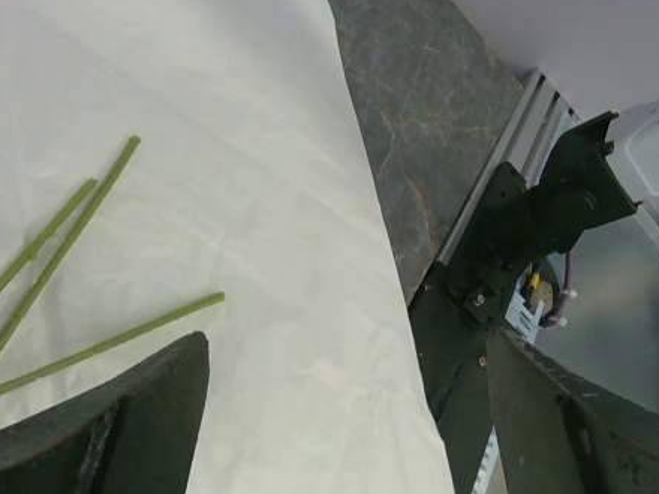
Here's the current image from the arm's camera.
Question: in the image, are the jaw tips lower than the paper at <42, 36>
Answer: Yes.

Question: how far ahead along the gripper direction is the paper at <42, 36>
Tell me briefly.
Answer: 262 millimeters more.

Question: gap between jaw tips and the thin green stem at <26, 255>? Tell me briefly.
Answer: The thin green stem at <26, 255> is 237 millimeters away.

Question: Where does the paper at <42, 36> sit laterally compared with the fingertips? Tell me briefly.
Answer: Probably 190 millimeters to the left.

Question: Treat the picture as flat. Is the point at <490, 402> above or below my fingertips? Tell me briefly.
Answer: The point at <490, 402> appears below the fingertips in the picture.

